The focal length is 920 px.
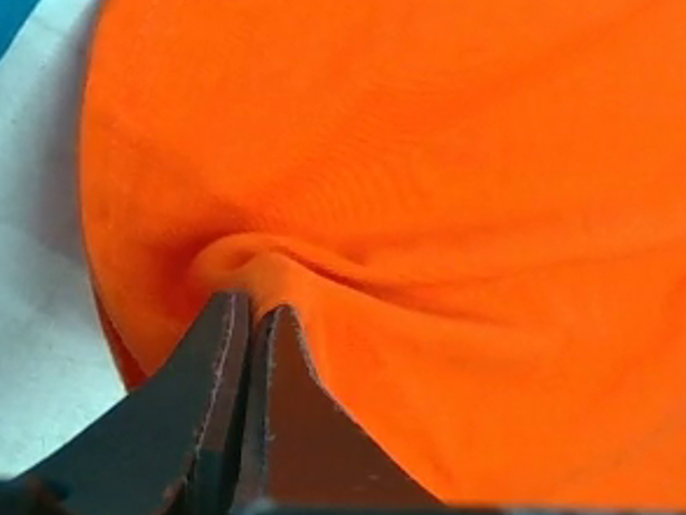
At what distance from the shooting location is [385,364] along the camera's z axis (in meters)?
0.252

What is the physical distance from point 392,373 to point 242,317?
12.6cm

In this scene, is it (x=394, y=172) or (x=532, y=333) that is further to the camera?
(x=532, y=333)

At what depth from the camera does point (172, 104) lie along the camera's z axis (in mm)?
199

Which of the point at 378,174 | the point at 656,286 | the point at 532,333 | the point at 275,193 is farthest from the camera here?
the point at 656,286

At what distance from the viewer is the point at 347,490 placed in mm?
77

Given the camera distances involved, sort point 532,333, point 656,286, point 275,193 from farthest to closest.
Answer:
1. point 656,286
2. point 532,333
3. point 275,193

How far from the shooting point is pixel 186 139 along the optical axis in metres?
0.202

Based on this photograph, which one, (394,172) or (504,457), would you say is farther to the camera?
(504,457)

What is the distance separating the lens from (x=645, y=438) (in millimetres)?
349

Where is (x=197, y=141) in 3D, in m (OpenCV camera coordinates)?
(-0.033, -0.026, 0.204)

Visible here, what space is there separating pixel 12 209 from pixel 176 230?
3.6 cm

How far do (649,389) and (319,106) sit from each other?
188mm

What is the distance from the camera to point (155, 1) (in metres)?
0.195

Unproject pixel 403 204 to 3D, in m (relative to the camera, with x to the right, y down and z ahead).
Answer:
(0.016, -0.014, 0.250)

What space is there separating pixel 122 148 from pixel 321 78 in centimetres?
5.6

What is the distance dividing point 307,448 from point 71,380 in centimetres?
13.3

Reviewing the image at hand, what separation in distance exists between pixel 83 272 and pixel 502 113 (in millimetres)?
134

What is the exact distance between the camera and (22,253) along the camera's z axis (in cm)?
19.2

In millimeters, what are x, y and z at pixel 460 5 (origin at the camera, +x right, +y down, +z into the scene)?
(32, -69, 252)

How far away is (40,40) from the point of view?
186 mm

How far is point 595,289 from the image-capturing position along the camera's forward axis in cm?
31.7
